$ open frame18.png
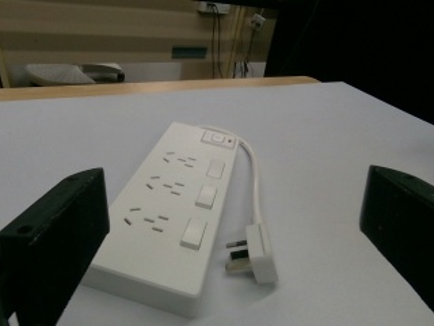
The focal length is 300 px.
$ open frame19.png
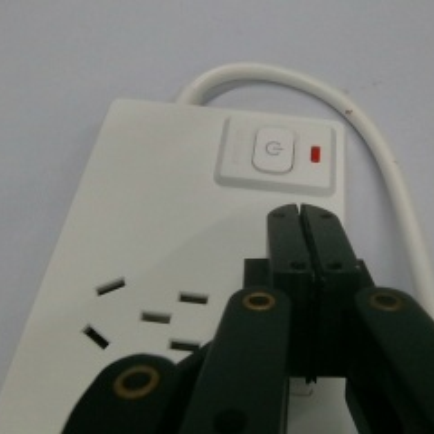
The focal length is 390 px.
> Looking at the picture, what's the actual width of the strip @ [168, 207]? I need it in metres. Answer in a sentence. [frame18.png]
I'd estimate 0.083 m.
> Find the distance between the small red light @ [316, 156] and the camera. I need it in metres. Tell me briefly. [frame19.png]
Maybe 0.130 m.
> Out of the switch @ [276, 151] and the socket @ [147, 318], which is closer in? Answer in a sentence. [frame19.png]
It looks like the socket is nearer.
